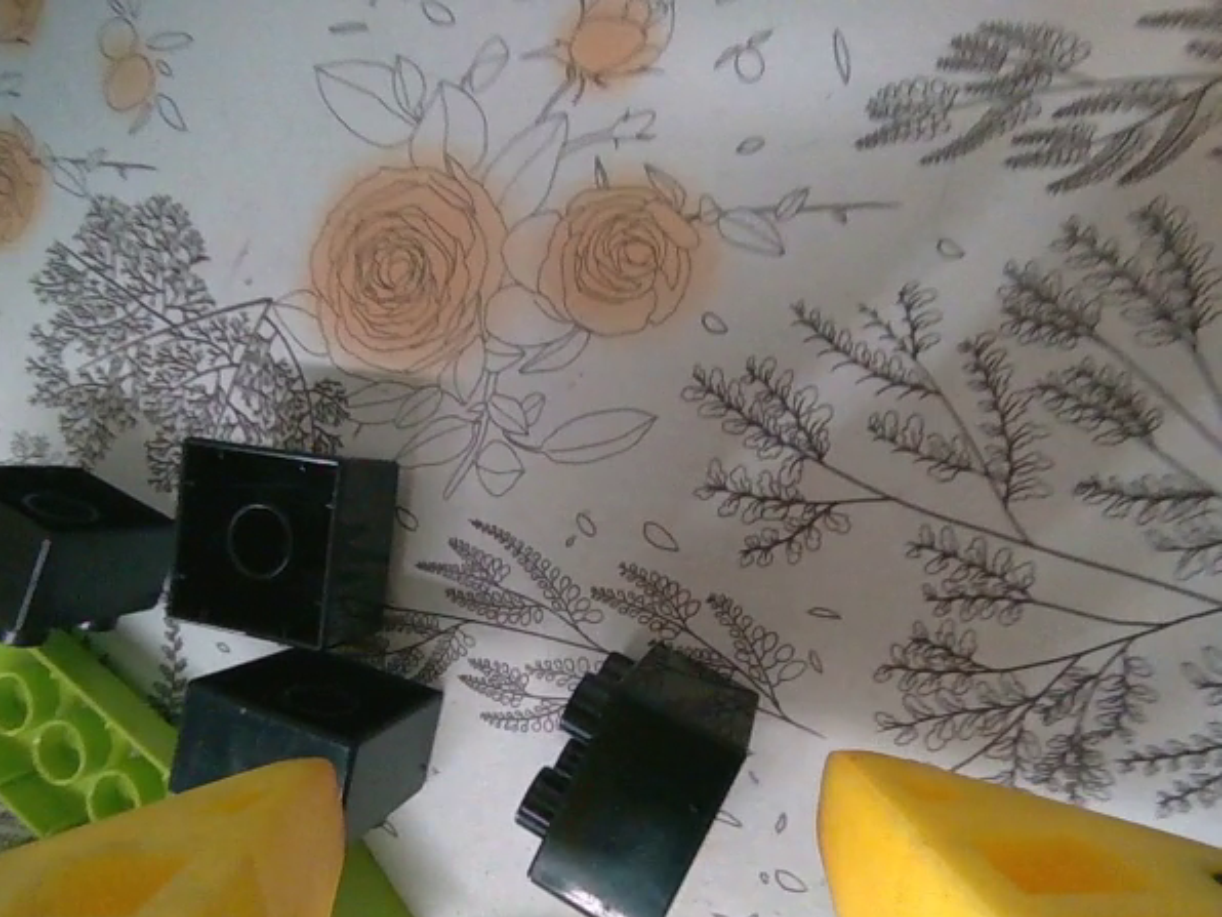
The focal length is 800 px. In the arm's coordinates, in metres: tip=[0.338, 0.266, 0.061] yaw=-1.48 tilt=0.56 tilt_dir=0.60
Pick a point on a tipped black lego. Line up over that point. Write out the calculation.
Tipped black lego: at (638, 790)
Going straight down, the gripper lands at: (612, 761)
Error right in the picture ~ 0.004 m
Error up in the picture ~ -0.003 m
Picture right, in the arm's axes = (cos(yaw), sin(yaw)) = (cos(-1.48), sin(-1.48)) = (0.091, -0.996)
Picture up, in the arm's axes = (-sin(yaw), cos(yaw)) = (0.996, 0.091)
Move = error right * picture right + error up * picture up = 0.004 * (0.091, -0.996) + (-0.003) * (0.996, 0.091) = (-0.003, -0.004) m
Target = tip + move = (0.338, 0.266) + (-0.003, -0.004) = (0.335, 0.262) m
Length of the move = sqrt((-0.003)**2 + (-0.004)**2) = 0.005 m
Lined up before moving (within 0.02 m)? 0.005 < 0.02, so yes
